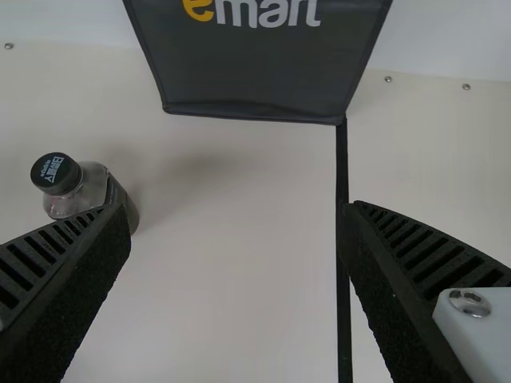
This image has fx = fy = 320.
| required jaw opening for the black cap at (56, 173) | 41 mm |
